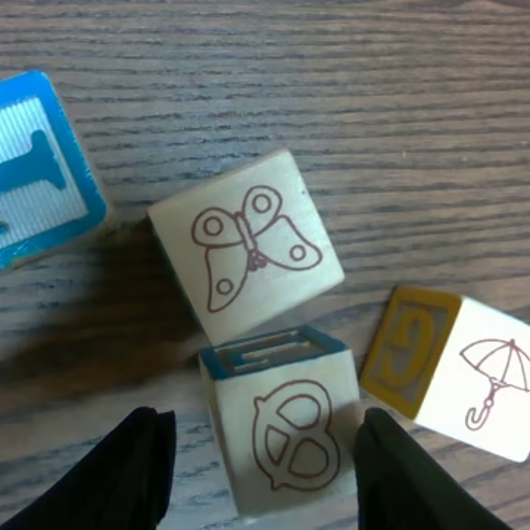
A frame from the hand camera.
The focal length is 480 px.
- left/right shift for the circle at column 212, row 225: left by 0.6cm
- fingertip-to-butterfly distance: 3.9cm
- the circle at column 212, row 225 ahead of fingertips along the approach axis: 1.4cm
